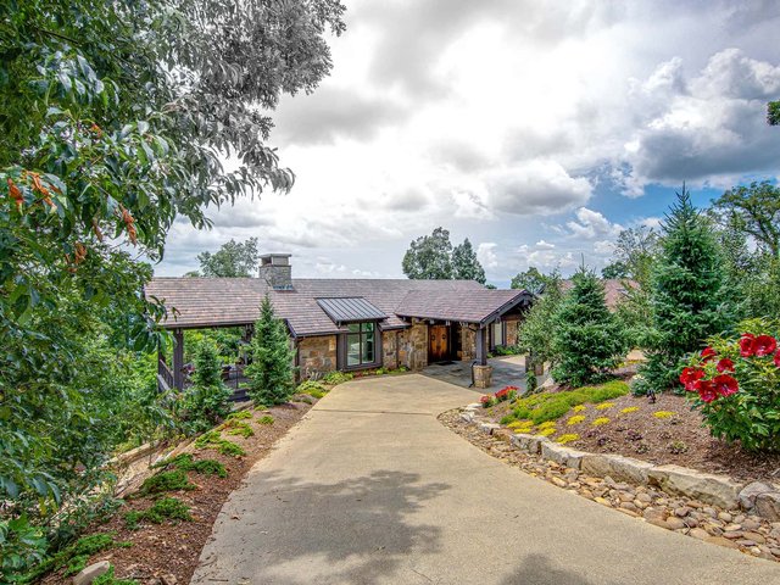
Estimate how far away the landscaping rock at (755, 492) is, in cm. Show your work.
Opposite edges: (741, 506), (772, 484)
True span ≈ 39.0 cm
Apparent span = sqrt((772 - 741)^2 + (506 - 484)^2) = 38 px
Focal length ≈ 400 px
Depth = focal length * true span / apparent span = 400 * 39.0 / 38 = 410.5 cm
